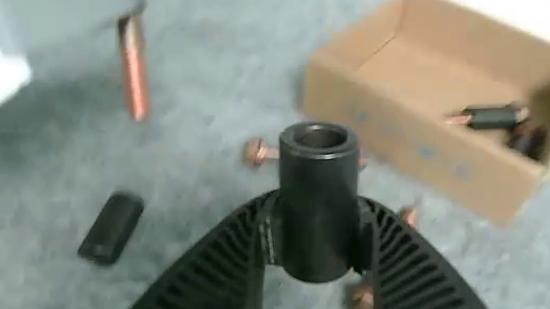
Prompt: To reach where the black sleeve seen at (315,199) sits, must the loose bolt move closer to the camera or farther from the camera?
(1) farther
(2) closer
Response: 2

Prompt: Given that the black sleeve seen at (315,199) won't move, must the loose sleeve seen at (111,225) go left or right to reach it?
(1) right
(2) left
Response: 1

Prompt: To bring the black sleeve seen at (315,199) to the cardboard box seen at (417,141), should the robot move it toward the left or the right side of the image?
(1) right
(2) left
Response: 1

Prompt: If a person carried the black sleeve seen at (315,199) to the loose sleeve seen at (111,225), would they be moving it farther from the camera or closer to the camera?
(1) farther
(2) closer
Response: 1

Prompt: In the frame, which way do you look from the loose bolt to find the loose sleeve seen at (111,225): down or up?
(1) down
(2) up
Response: 1

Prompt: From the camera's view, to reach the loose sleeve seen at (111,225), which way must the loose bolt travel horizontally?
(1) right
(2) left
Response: 2

